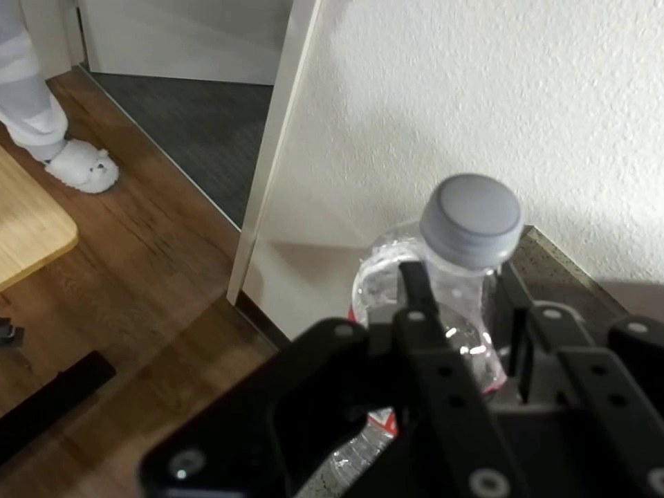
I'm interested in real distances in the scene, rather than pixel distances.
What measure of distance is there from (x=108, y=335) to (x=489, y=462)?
4.624 feet

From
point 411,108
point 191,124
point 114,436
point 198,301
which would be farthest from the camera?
point 191,124

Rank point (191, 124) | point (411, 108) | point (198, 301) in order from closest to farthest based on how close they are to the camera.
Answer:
point (411, 108)
point (198, 301)
point (191, 124)

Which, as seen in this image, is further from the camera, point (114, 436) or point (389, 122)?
point (114, 436)

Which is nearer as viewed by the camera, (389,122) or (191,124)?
(389,122)

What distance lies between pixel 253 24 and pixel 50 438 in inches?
50.83

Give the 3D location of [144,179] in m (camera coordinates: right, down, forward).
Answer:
(-0.563, -0.210, 1.572)

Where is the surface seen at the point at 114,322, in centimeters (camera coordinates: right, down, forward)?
(-56.0, 19.1, 135.6)

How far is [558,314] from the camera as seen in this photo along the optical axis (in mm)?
125

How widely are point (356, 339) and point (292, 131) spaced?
2.449ft

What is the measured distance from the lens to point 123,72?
1731 millimetres

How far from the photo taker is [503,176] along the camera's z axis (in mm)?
582

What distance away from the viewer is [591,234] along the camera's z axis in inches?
21.40

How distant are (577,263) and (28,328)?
1265 millimetres

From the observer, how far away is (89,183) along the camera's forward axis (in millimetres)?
1479

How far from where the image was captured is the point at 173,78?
1.783 m

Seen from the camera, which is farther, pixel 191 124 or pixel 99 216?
pixel 191 124

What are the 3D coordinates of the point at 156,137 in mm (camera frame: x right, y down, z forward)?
(-551, -351, 1648)

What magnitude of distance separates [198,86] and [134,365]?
98.4 cm

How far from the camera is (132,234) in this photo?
58.36 inches

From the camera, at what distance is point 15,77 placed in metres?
1.283

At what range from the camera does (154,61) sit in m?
1.710

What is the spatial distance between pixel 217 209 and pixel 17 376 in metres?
0.663
